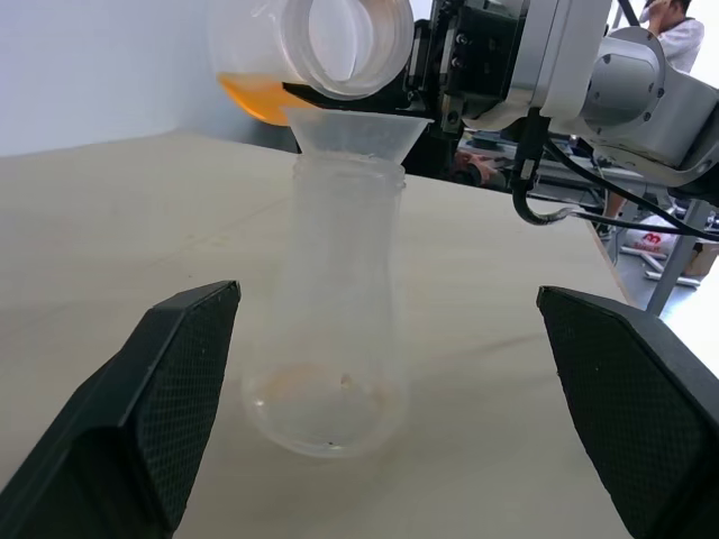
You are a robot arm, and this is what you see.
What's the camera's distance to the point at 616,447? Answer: about 7.2 cm
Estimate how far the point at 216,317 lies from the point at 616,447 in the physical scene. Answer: about 7.5 cm
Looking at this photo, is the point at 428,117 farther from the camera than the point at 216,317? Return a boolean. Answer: true
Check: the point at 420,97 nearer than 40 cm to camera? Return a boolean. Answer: true
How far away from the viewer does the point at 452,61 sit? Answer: about 16.9 cm
